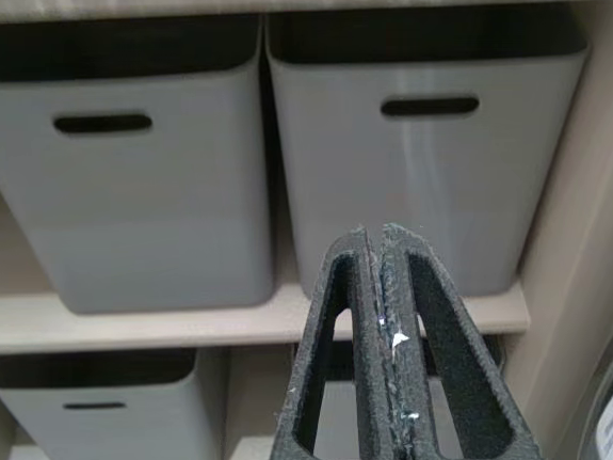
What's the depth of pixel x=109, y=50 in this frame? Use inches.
Somewhere near 28.6 inches.
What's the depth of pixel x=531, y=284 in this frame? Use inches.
Somewhere near 28.1 inches.
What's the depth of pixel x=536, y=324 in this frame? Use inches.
Somewhere near 27.5 inches.
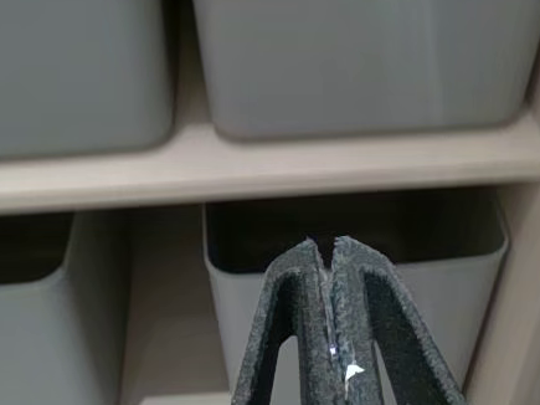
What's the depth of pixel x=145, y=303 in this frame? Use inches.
Somewhere near 40.2 inches.
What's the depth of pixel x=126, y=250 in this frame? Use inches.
Somewhere near 39.8 inches.
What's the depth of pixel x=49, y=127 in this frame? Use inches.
Somewhere near 22.4 inches.
